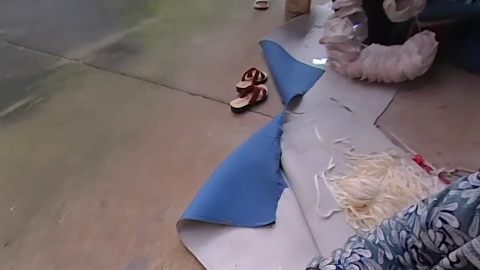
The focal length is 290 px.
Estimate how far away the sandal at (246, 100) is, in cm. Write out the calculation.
Edges: (230, 107), (267, 87)
True size ~ 19.2 cm
Size in pixels = sqrt((267 - 230)**2 + (107 - 87)**2) = 42 px
Depth = focal length * true size / size in pixels = 290 * 19.2 / 42 = 132.6 cm
